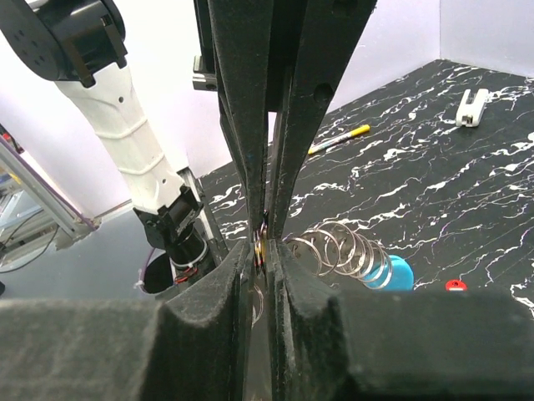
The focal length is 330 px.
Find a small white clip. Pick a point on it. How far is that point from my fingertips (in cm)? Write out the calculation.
Where the fingertips would meet: pixel (249, 240), depth: about 14.9 cm
Small white clip: pixel (470, 112), depth: about 59.3 cm
Forward = object depth - fingertip depth = 59.3 - 14.9 = 44.4 cm
Right of the fingertips: about 37.8 cm
Down from the fingertips: about -18.3 cm
Distance = sqrt(forward^2 + right^2 + down^2) = sqrt(44.4^2 + 37.8^2 + (-18.3)^2) = 61.1 cm
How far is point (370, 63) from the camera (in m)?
0.835
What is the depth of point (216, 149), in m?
0.833
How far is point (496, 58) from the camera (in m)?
0.728
